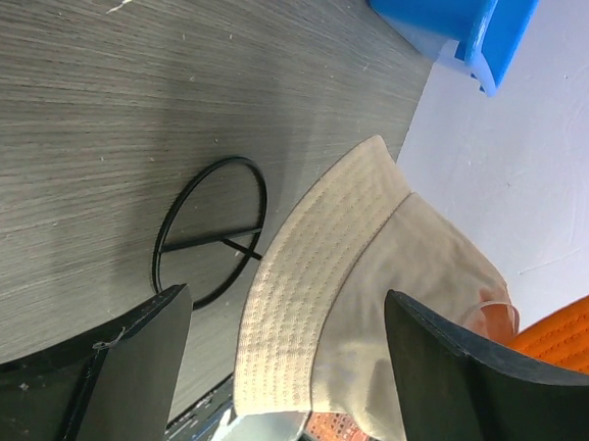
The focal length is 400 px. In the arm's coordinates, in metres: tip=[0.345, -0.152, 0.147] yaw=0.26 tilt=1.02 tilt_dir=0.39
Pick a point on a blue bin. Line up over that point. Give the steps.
Blue bin: pixel (472, 36)
Going straight down, the gripper lands at: (58, 177)
Gap right in the picture ≈ 0.313 m
Gap up in the picture ≈ 0.011 m
Picture right, in the arm's axes = (cos(yaw), sin(yaw)) = (cos(0.26), sin(0.26)) = (0.966, 0.257)
Picture up, in the arm's axes = (-sin(yaw), cos(yaw)) = (-0.257, 0.966)
Move = gap right × picture right + gap up × picture up = 0.313 × (0.966, 0.257) + 0.011 × (-0.257, 0.966) = (0.300, 0.091) m
Goal = tip + move = (0.345, -0.152) + (0.300, 0.091) = (0.645, -0.061) m
Length of the move = √(0.300² + 0.091²) = 0.313 m
Lined up before the move (within 0.02 m)? 0.313 ≥ 0.02, so no
